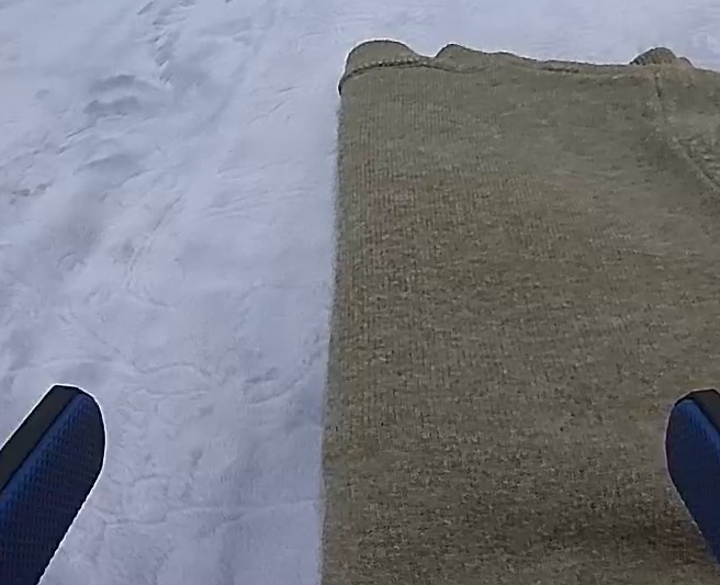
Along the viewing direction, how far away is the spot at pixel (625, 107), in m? 0.273
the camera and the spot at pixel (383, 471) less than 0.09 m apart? no
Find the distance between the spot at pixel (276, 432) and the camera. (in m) 0.222
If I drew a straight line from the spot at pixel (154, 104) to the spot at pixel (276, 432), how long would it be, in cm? 20.9
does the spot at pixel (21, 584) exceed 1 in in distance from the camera yes
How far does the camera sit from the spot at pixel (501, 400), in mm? 181
